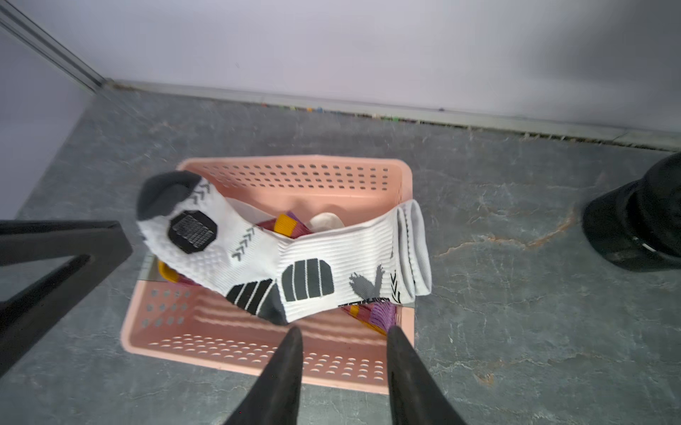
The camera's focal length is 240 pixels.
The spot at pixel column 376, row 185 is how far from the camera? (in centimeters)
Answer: 30.7cm
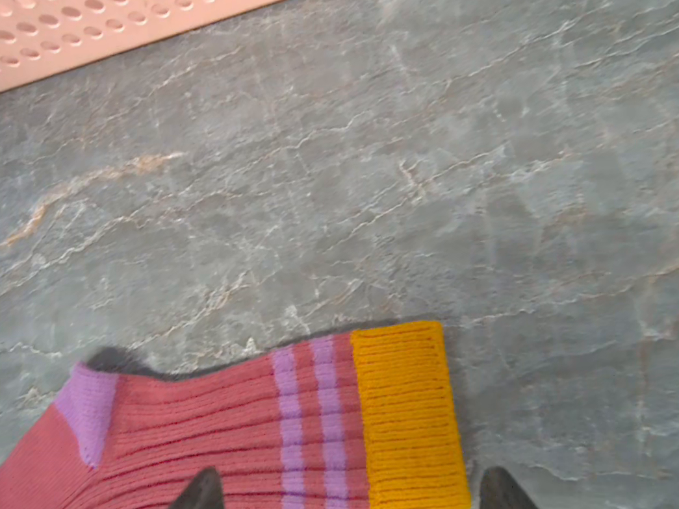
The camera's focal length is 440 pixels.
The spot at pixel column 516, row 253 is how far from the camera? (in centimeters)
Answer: 19.8cm
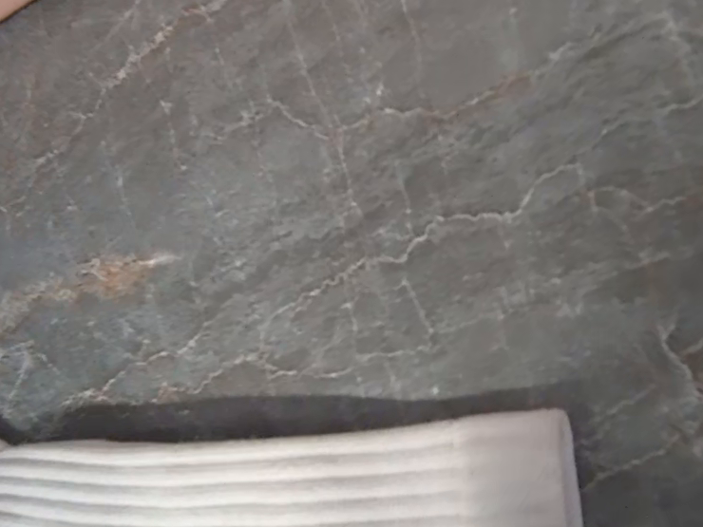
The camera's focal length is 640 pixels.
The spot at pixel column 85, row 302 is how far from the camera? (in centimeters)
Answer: 20.3cm
